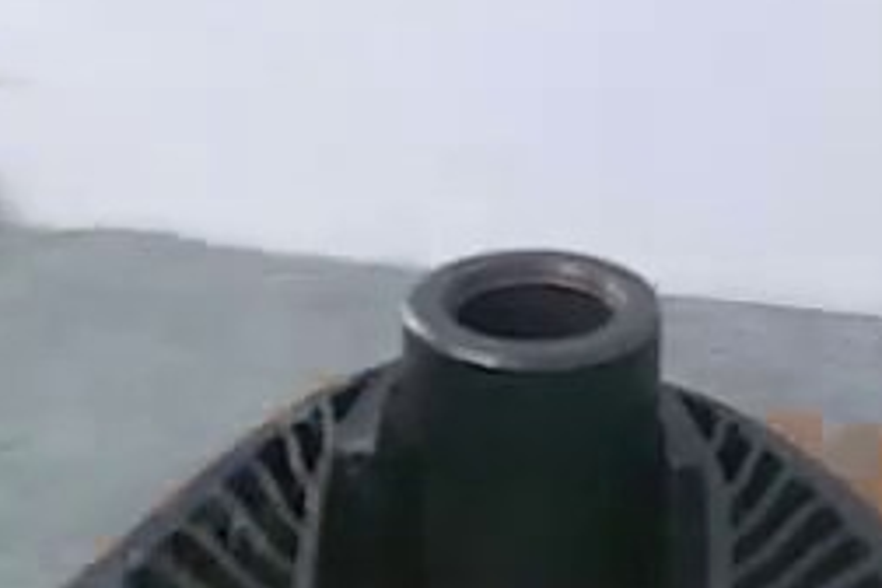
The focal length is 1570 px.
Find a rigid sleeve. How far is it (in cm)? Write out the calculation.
Position in the image: (533, 579)
Edges: (419, 519), (667, 511)
Apparent span = sqrt((667 - 419)^2 + (519 - 511)^2) = 248 px
True span: about 1.8 cm
Depth = focal length * true span / apparent span = 1570 * 1.8 / 248 = 11.4 cm
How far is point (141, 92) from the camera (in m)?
0.45
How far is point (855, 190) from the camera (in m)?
0.39
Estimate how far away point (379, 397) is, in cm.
11.6
